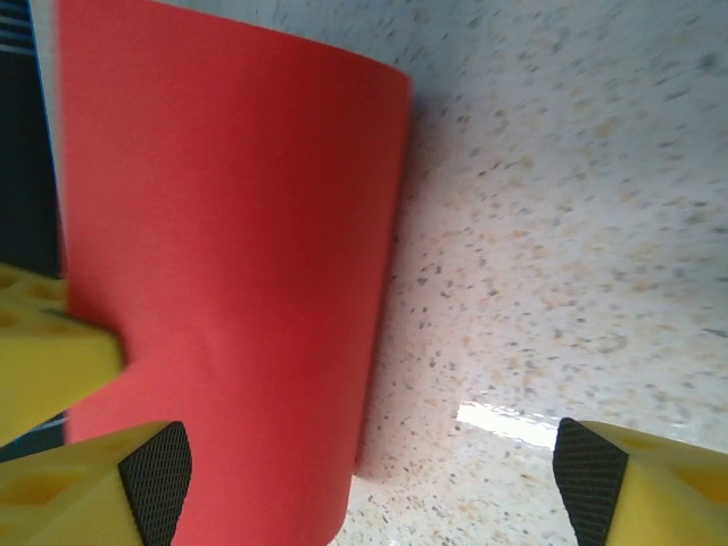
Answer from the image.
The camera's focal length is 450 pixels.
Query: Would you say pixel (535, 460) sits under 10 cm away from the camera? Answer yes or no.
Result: No.
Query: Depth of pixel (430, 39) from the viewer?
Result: 16.4 cm.
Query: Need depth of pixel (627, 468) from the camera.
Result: 6.9 cm.
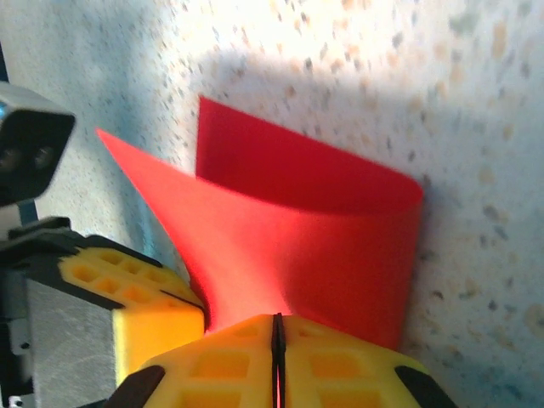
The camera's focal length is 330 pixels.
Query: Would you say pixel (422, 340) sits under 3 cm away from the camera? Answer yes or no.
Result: No.
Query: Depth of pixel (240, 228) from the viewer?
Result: 9.7 cm.
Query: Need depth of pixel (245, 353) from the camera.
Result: 6.9 cm.
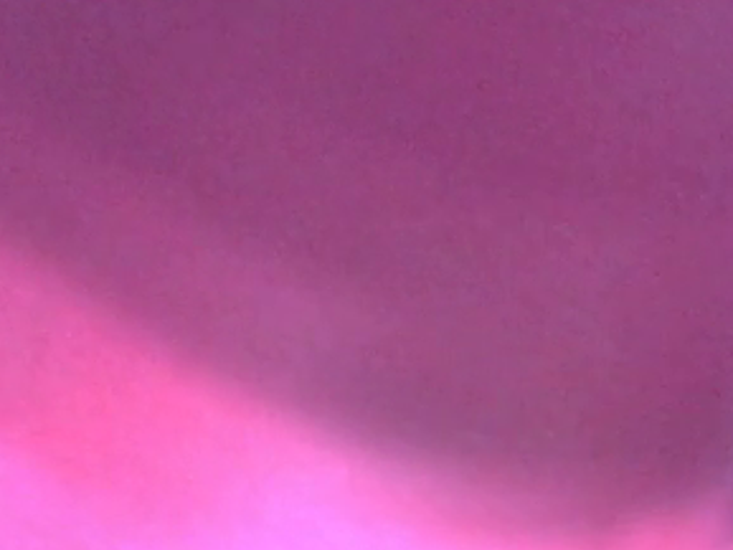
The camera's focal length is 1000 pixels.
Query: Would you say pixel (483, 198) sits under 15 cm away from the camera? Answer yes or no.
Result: Yes.
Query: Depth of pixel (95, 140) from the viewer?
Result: 10.5 cm.
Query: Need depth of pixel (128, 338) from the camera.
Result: 11.5 cm.
